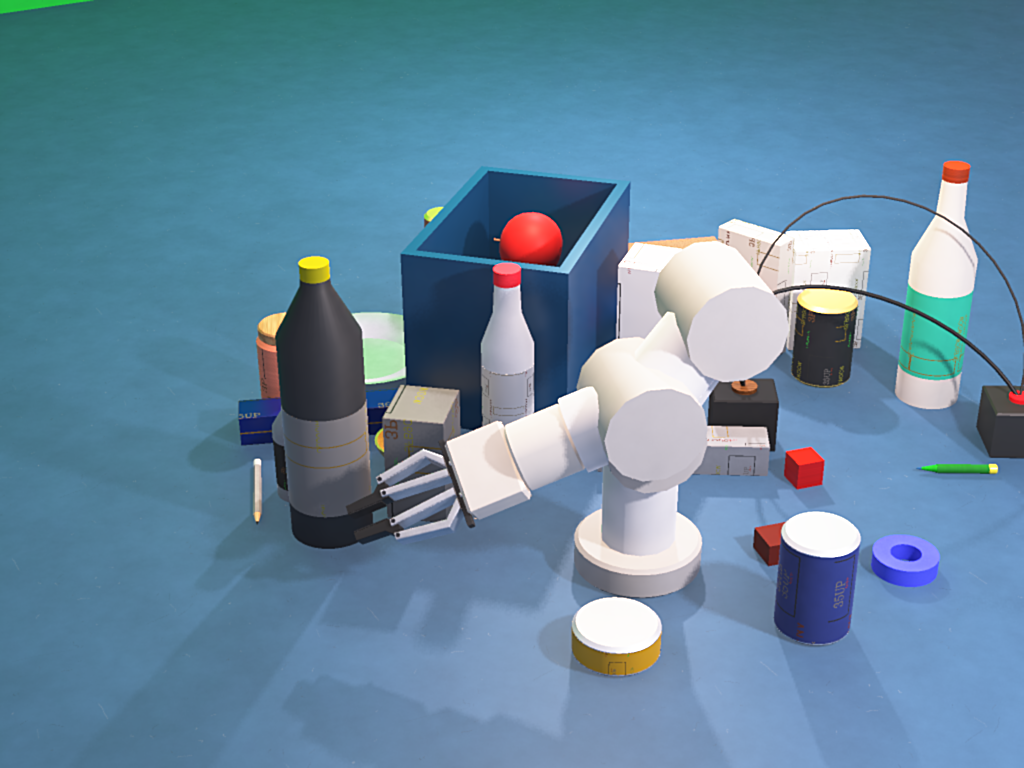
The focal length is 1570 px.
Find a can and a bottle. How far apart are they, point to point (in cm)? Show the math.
Can: at (616, 637), depth ≈ 146.5 cm
Bottle: at (323, 411), depth ≈ 158.2 cm
Gap across the image ≈ 35.6 cm
Depth gap = 158.2 - 146.5 = 11.7 cm
Straight-line distance = √(gap across the image² + depth gap²) = √(35.6² + 11.7²) = 37.5 cm
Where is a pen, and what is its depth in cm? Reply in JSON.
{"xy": [962, 468], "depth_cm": 178.0}
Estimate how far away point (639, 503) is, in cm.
155.4
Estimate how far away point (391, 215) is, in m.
2.488
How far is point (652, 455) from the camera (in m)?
1.475
